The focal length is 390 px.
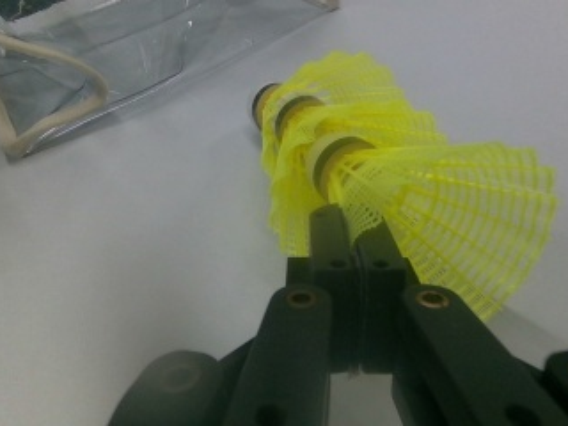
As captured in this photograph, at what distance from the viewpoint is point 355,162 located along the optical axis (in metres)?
0.099

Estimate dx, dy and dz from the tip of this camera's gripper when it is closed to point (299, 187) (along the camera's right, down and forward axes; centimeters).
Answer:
(-1.1, -1.5, 1.2)

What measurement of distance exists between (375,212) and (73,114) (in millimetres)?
216

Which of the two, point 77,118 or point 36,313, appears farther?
point 77,118

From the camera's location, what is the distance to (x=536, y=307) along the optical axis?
12.0 cm

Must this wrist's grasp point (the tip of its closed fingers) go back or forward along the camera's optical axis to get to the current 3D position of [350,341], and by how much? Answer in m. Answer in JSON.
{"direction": "back", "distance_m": 0.033}

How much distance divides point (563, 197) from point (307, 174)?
0.347 feet

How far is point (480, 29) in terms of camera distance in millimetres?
233

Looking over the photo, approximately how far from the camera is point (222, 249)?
0.539 feet

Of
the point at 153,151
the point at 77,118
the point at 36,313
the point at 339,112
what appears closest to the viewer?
the point at 339,112

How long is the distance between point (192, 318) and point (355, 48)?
0.194 metres

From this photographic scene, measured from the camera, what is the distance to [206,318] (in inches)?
5.72

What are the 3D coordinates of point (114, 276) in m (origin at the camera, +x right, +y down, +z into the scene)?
(-0.071, 0.027, 0.168)

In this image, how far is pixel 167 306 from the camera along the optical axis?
0.500 ft

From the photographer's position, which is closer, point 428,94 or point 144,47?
point 428,94

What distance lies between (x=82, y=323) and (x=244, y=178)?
0.300 feet

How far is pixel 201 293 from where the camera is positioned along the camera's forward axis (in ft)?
0.501

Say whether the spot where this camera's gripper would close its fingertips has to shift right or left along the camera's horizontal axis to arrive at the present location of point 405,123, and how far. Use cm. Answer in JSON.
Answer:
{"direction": "right", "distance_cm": 2.1}

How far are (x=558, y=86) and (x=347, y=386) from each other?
0.182m

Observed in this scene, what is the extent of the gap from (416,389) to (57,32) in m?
0.421

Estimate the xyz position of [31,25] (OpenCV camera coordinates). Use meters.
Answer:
(-0.244, -0.181, 0.386)

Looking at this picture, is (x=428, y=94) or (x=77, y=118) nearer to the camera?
(x=428, y=94)

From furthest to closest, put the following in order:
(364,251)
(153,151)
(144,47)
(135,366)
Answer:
(144,47) → (153,151) → (135,366) → (364,251)

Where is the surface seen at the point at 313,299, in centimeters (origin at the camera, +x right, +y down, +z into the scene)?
(0.6, 1.6, 7.1)

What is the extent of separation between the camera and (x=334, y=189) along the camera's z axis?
10.3 centimetres

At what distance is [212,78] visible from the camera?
10.11 inches

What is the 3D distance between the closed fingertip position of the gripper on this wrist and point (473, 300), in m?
0.046
